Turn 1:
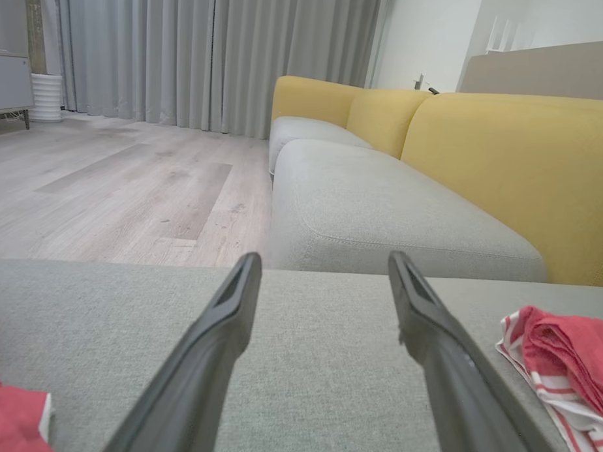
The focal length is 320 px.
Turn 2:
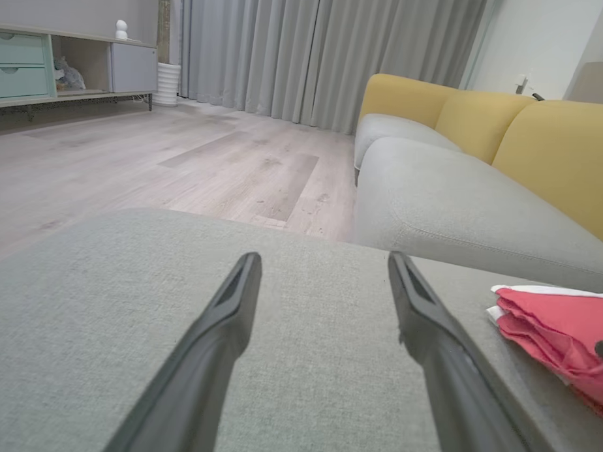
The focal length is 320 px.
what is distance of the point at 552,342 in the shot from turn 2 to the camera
8.7 in

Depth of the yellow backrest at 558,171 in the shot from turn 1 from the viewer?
27.0 in

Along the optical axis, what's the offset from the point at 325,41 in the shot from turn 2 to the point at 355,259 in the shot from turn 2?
-111.1 in

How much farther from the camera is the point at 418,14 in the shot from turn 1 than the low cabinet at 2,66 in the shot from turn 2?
28.8 in

